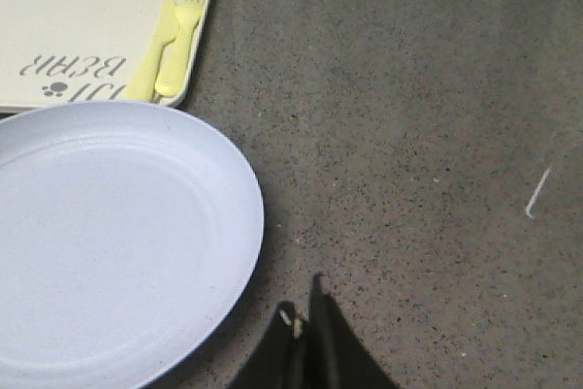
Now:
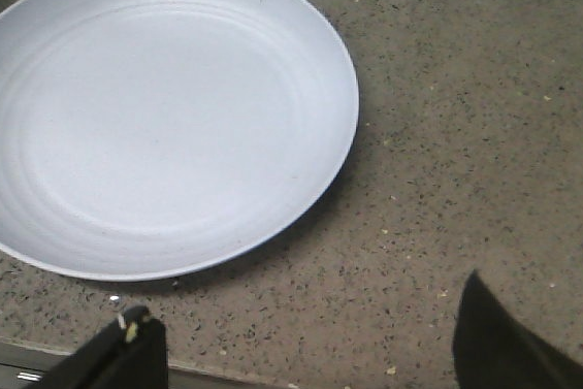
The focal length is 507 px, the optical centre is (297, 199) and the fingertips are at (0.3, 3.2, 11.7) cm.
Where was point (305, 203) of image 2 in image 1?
[221, 314]
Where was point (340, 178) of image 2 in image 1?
[258, 281]
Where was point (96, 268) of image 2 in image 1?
out of view
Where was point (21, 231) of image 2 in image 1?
out of view
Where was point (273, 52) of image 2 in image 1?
[184, 171]
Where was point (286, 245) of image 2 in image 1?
[210, 356]
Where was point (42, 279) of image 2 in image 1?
out of view
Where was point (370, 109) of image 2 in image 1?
[281, 211]
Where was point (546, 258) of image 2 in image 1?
[454, 329]
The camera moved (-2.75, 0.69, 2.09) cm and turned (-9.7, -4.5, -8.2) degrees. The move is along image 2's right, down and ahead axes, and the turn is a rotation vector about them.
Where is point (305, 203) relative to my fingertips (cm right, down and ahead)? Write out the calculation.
In image 1: (221, 314)
Lens distortion: small
Without the rotation = (221, 314) rotated by (9.7, 4.5, 8.2) degrees = (253, 217)
Disparity in x = 253 - 305 = -52 px
Pixels from centre = 253 - 297 = -44 px
Depth = (focal length * move right - pixels from centre * move ahead) / disparity = (507 * (-2.75) - (-44) * 2.09) / (-52) = (-1394.25 - (-91.96)) / (-52) = -1302.29 / (-52) = 25.0 cm
Right of the camera = (x - centre x) * depth / focal length = (305 - 297) * 25.0 / 507 = 0.4 cm
Down from the camera = (y - centre y) * depth / focal length = (203 - 199) * 25.0 / 507 = 0.2 cm
Offset = (right, down, depth) - fingertips = (0.4, 0.2, 25.0) - (0.3, 3.2, 11.7) = (0.1, -3.0, 13.3) cm
Between the fingers? no
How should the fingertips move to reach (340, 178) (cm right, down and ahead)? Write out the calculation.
In image 1: (258, 281)
Lens distortion: small
Without the rotation = (258, 281) rotated by (9.7, 4.5, 8.2) degrees = (293, 191)
Disparity in x = 293 - 340 = -47 px
Pixels from centre = 293 - 297 = -4 px
Depth = (focal length * move right - pixels from centre * move ahead) / disparity = (507 * (-2.75) - (-4) * 2.09) / (-47) = (-1394.25 - (-8.36)) / (-47) = -1385.89 / (-47) = 29.5 cm
Right of the camera = (x - centre x) * depth / focal length = (340 - 297) * 29.5 / 507 = 2.5 cm
Down from the camera = (y - centre y) * depth / focal length = (178 - 199) * 29.5 / 507 = -1.2 cm
Offset = (right, down, depth) - fingertips = (2.5, -1.2, 29.5) - (0.3, 3.2, 11.7) = (2.2, -4.4, 17.8) cm
Between the fingers? no
